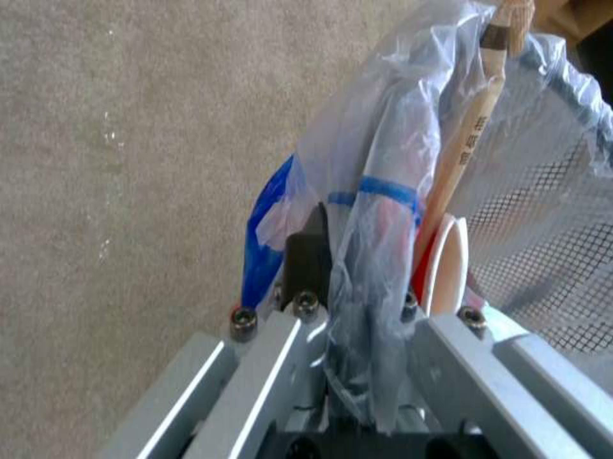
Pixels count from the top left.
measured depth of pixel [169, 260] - 42.2 cm
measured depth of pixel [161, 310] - 40.5 cm
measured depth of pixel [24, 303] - 33.9 cm
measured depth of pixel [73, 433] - 33.6 cm
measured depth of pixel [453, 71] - 11.0 cm
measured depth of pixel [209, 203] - 46.7 cm
